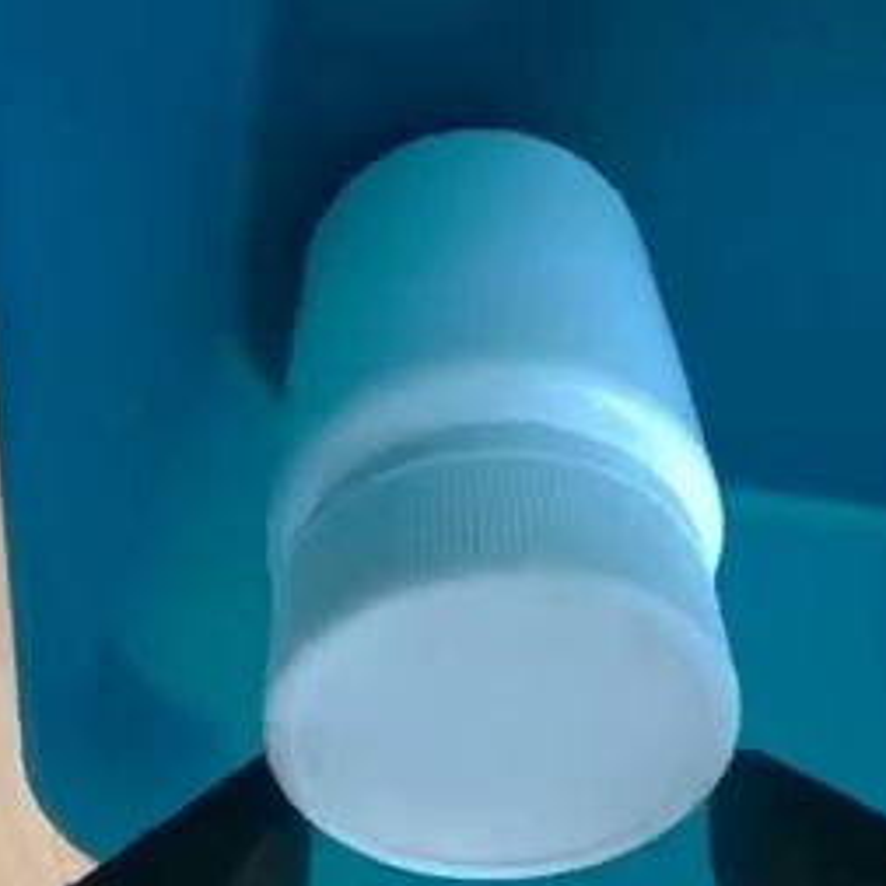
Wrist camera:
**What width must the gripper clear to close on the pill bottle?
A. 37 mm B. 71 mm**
A

